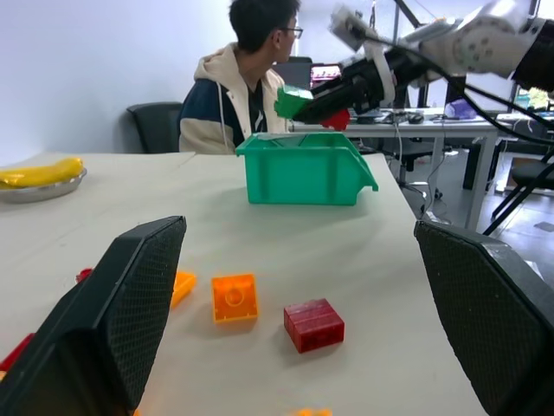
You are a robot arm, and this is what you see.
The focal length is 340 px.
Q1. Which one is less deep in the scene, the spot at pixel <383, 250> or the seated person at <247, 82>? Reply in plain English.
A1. Measured from the camera, the closer of the spot at pixel <383, 250> and the seated person at <247, 82> is the spot at pixel <383, 250>.

